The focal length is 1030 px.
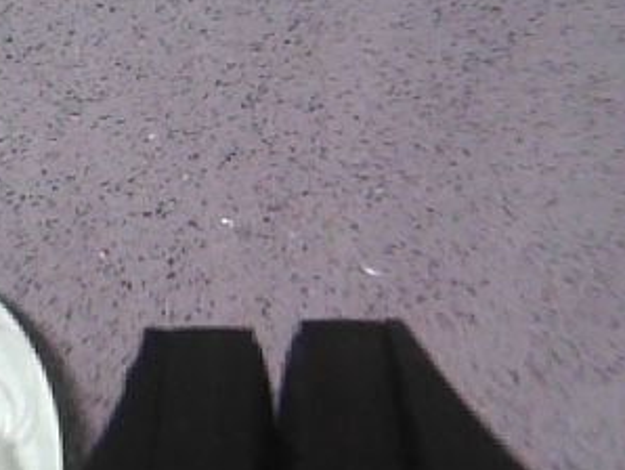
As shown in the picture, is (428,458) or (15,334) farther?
(15,334)

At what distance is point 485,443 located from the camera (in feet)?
0.287

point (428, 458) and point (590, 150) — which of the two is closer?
point (428, 458)

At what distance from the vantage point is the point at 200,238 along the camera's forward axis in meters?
0.357

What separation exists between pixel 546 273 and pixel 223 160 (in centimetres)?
12.0

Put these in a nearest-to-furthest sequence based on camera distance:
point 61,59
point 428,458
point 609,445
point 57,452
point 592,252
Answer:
point 428,458
point 57,452
point 609,445
point 592,252
point 61,59

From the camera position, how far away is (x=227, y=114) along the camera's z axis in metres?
0.387

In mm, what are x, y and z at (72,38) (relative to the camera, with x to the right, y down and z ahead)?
(-95, -78, 400)

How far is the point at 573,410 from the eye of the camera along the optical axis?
13.26 inches

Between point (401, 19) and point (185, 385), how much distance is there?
0.340 metres

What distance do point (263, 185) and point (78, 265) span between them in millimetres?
71

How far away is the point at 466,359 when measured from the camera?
343 millimetres

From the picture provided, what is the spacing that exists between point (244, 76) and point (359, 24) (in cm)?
5.5

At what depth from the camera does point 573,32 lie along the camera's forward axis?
0.422 metres

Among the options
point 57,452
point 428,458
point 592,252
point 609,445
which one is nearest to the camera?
point 428,458

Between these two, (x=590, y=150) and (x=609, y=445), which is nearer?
(x=609, y=445)

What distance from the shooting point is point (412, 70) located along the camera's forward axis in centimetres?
40.5

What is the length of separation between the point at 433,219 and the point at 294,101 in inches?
2.78

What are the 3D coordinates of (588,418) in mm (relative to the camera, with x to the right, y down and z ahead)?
(85, 56, 336)

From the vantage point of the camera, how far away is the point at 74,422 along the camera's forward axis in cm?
31.7

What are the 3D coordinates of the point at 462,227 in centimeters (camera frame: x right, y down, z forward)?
(5.3, -0.3, 36.9)

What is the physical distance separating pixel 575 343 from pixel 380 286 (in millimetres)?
65

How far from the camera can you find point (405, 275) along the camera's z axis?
0.357m
